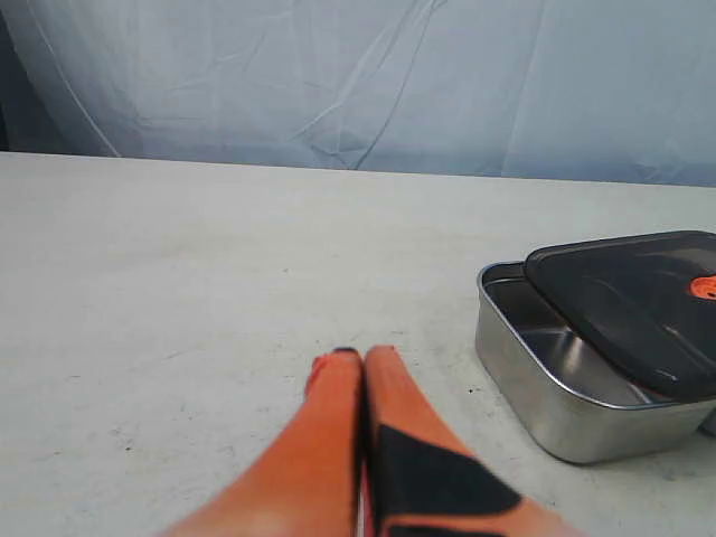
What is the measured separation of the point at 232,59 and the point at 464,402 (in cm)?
49.9

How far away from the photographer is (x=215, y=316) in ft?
1.391

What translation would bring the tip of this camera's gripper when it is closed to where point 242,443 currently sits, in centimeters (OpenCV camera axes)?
(-6.9, 8.6, 20.5)

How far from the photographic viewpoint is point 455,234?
0.593 metres

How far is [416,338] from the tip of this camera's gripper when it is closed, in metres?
0.316

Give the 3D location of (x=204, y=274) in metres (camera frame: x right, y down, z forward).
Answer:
(-0.130, 0.027, 0.471)

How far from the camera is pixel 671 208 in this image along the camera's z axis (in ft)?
2.408

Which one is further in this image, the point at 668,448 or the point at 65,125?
the point at 65,125

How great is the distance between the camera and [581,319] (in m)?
0.348

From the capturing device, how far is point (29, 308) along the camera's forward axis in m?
0.407

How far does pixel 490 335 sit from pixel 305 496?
327mm

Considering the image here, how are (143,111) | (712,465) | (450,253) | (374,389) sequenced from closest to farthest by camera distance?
(374,389), (712,465), (450,253), (143,111)

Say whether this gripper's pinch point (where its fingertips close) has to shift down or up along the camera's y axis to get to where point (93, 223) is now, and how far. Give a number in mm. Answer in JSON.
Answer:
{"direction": "up", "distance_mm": 50}

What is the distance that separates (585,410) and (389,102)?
0.515 metres

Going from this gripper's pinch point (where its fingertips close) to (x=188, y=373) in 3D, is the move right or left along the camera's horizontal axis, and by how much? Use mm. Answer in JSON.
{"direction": "left", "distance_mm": 114}

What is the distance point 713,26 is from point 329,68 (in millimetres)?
509

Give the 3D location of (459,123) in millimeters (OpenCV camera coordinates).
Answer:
(142, -165, 760)

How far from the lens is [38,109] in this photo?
0.748 m

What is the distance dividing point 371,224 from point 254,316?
20.2cm

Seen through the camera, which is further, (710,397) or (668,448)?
(668,448)

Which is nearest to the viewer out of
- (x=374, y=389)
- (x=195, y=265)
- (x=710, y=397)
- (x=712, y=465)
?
(x=374, y=389)

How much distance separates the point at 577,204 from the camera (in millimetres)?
710

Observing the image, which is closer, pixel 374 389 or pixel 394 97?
pixel 374 389

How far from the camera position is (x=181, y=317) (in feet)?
1.371

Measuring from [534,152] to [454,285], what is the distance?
378 mm

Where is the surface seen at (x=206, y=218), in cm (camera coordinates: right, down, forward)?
(-15.2, -2.4, 55.7)

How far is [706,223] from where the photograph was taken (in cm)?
70.6
